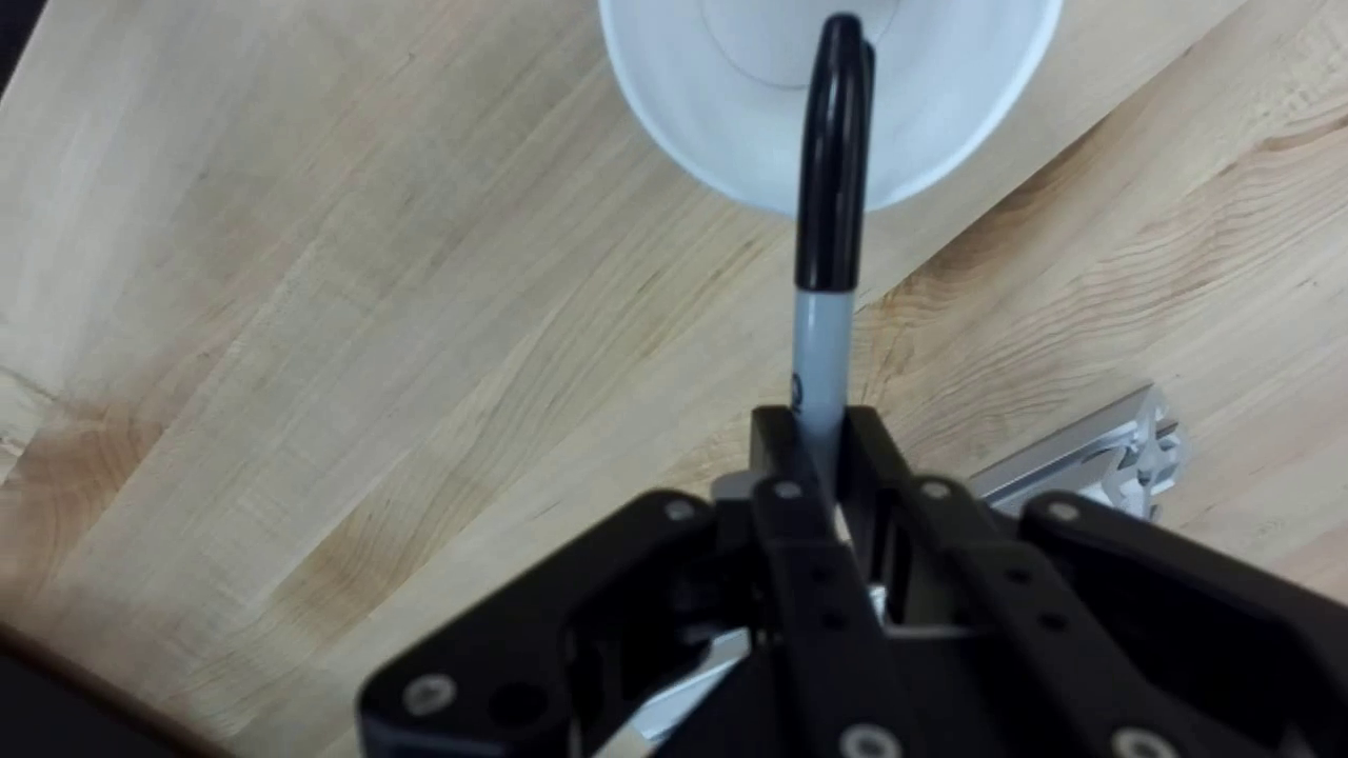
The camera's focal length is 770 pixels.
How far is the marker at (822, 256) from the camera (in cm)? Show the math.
Physical size ≈ 1.2 cm
Opposite edges: (797, 254), (859, 259)
Apparent size = √((859 - 797)² + (259 - 254)²) = 62 px
Depth = focal length × physical size / apparent size = 770 × 1.2 / 62 = 14.9 cm
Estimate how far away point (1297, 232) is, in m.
0.268
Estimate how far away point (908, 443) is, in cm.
32.2
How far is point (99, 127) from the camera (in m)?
0.284
